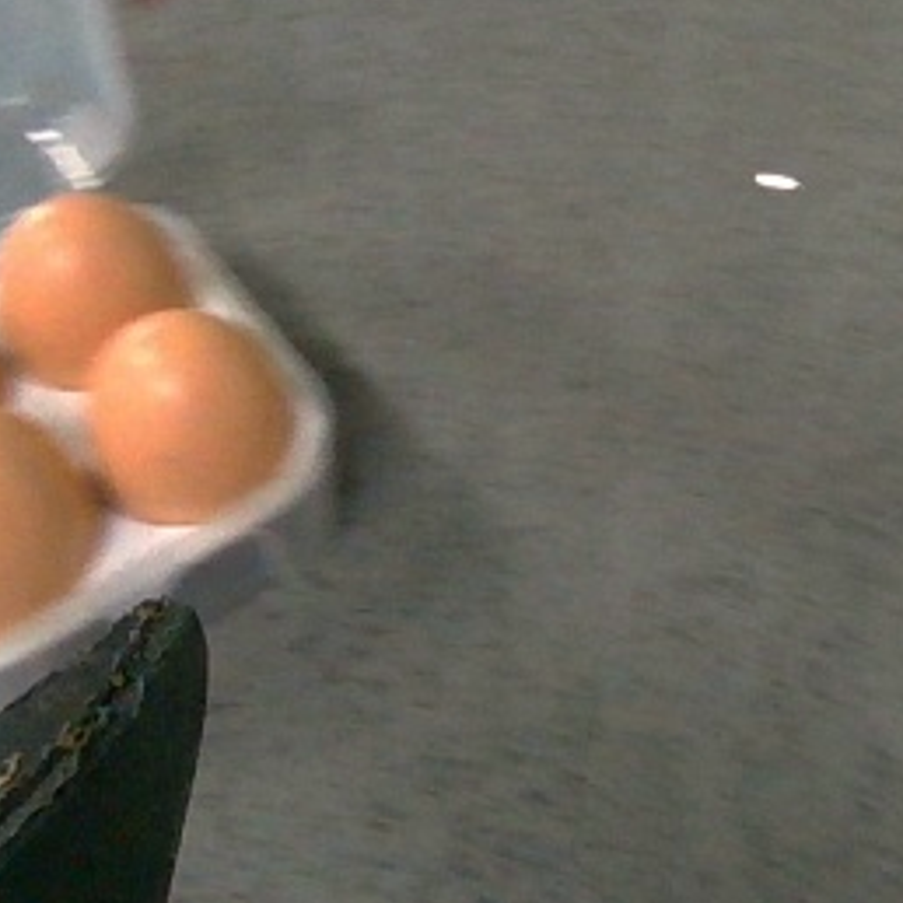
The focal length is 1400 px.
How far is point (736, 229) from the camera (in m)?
0.401
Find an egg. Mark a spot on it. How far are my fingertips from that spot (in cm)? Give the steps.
Where the fingertips would meet: pixel (742, 642), depth ≈ 10.0 cm
Egg: pixel (190, 407), depth ≈ 27.8 cm
Ahead = object depth − fingertip depth = 27.8 − 10.0 = 17.8 cm
Right of the fingertips ≈ -9.6 cm
Down from the fingertips ≈ -0.7 cm
Distance = √(ahead² + right² + down²) = √(17.8² + (-9.6)² + (-0.7)²) = 20.2 cm
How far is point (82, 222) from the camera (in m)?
0.304
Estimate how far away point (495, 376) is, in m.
0.358
